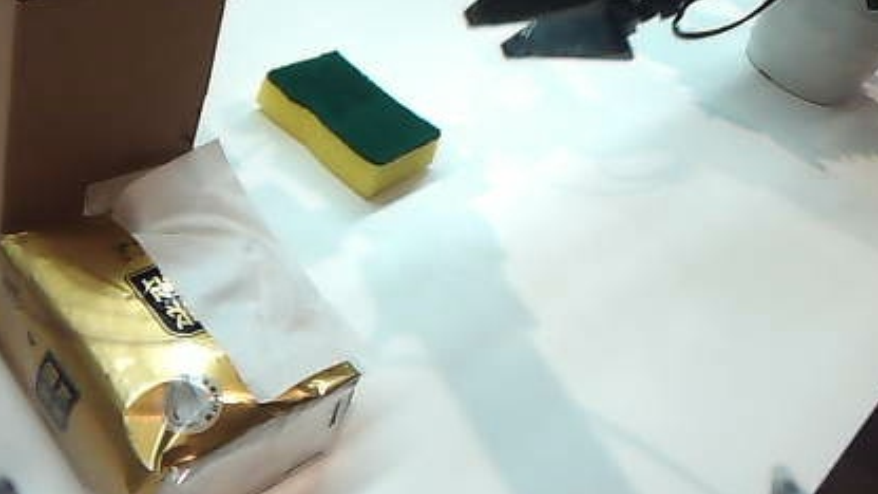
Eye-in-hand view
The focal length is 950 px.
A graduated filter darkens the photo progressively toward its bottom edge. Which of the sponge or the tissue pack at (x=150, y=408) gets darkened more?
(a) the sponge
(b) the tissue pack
b
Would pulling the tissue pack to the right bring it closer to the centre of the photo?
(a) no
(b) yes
b
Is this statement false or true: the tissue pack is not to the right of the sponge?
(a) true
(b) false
a
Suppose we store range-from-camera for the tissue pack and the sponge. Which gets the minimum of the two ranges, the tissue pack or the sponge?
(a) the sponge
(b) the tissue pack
b
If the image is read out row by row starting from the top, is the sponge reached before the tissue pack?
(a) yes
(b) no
a
